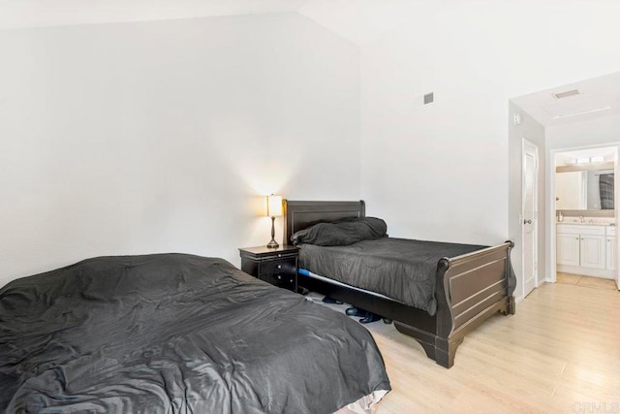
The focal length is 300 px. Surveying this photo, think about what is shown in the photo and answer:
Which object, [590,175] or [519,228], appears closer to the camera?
[519,228]

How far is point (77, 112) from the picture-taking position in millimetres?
2461

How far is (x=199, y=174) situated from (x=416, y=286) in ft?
7.79

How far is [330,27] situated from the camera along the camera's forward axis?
4.46 meters

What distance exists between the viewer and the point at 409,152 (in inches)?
171

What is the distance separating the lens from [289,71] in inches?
158

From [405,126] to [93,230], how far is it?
3.97 metres

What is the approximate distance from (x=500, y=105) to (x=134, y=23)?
390 cm

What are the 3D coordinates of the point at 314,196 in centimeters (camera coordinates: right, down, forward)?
(6, -15, 429)

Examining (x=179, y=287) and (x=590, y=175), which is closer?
(x=179, y=287)

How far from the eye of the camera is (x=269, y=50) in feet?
12.4

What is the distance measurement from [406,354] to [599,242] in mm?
4393

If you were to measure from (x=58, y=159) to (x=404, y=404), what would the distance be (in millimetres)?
3094

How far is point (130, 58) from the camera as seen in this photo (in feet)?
8.93

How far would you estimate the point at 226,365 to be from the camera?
1212 millimetres

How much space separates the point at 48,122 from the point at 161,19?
1424 mm

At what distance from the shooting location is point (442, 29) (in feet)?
12.8

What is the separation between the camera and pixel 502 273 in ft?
10.3

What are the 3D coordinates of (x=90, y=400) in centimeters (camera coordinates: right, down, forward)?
(-73, 64, 99)

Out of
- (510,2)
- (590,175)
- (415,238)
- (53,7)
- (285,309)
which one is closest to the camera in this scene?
(285,309)

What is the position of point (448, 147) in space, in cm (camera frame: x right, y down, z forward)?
(180, -77, 391)

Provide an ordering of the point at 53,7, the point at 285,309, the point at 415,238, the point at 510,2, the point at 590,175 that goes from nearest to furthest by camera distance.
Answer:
1. the point at 285,309
2. the point at 53,7
3. the point at 510,2
4. the point at 415,238
5. the point at 590,175

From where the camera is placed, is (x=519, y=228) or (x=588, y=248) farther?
(x=588, y=248)
